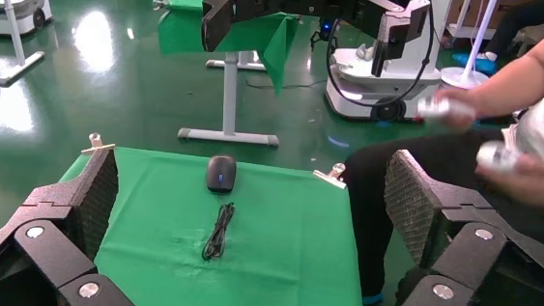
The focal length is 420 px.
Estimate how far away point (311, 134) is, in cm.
246.9
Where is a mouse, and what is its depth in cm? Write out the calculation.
Position in the image: (221, 173)
Edges: (221, 155), (221, 192)
Size in pixels = 192 - 155 = 37 px
Actual size ~ 8.0 cm
Distance = focal length * actual size / size in pixels = 420 * 8.0 / 37 = 90.8 cm
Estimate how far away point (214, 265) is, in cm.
70.4
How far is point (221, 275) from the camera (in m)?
0.69
